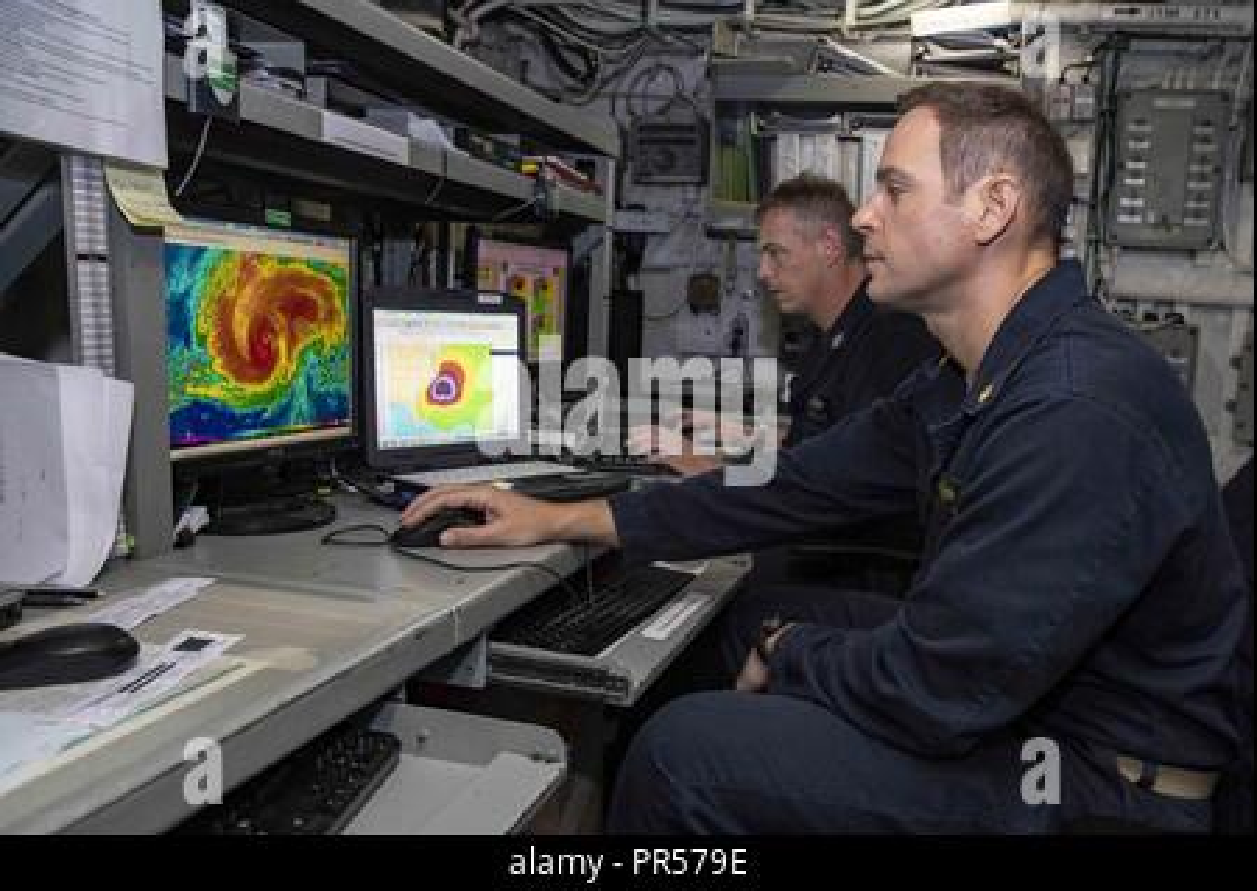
Operator: Along the viewing direction, how far away is the computer monitor located at (258, 344)? A rough figure will do. Tell me briefly.
Robot: Approximately 2.2 m.
Operator: I'm about to grab the computer monitor located at (258, 344). How wide is it? A rough figure will do. Tell me briefly.
Robot: Around 0.3 m across.
Operator: ok so the black keyboard located at (305, 789) and the computer mouse located at (434, 529), which one is further away from the camera in this shot
Tell me briefly.
Robot: The computer mouse is more distant.
Operator: Please report the distance between the lens and the monitor stand located at (263, 501). A rough figure will do. Tell me briefly.
Robot: 2.3 m from the camera.
Operator: Estimate the distance that separates the switch box located at (1169, 168) and the black keyboard located at (305, 789). A rough figure will do. Tell me briefly.
Robot: Roughly 2.7 m in a straight line.
Operator: what depth is the switch box located at (1169, 168) at
A rough figure will do. Tell me briefly.
Robot: About 3.6 m.
